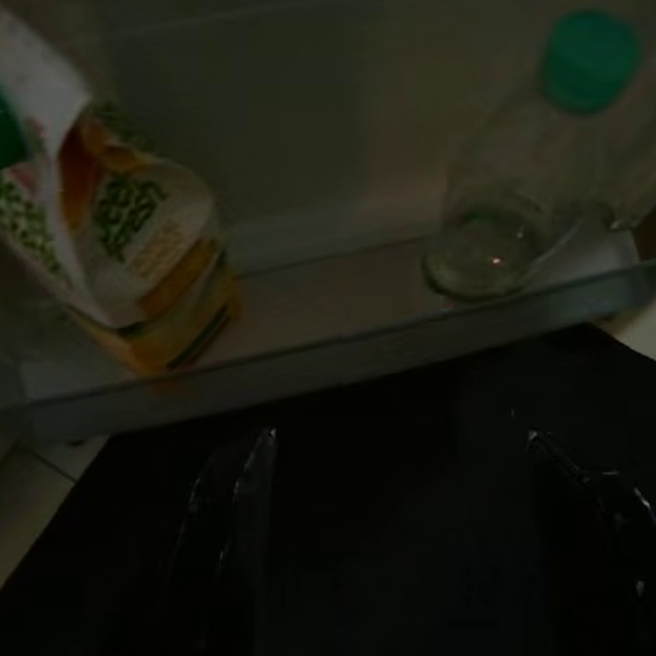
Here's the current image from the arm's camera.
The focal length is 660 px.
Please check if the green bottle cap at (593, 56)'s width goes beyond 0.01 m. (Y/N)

Y

